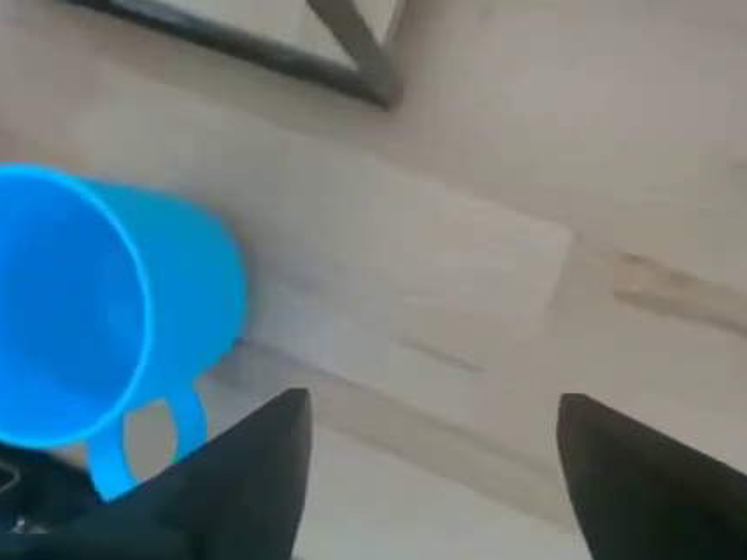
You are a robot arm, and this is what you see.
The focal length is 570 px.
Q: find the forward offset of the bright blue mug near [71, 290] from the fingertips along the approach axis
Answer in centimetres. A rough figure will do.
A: Approx. 14 centimetres
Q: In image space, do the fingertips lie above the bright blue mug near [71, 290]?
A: No
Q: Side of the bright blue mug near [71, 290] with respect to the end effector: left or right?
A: Left
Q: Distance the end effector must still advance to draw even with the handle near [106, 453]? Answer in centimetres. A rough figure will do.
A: Approx. 7 centimetres
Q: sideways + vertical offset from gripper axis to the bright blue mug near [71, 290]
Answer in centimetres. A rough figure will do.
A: Left: 15 centimetres, down: 2 centimetres
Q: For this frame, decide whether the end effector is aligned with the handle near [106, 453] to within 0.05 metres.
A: No
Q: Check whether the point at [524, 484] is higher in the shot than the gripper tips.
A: No
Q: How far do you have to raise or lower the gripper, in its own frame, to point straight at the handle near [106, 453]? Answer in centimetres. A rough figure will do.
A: Down: 6 centimetres
